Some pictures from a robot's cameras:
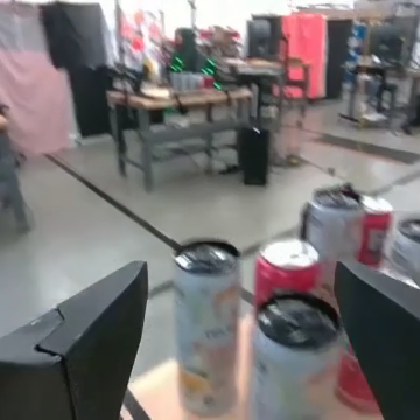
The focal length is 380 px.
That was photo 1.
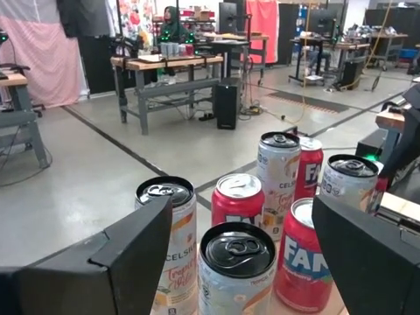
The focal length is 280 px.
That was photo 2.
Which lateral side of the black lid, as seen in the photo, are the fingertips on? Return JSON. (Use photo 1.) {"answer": "left"}
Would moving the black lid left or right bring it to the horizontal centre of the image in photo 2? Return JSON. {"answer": "left"}
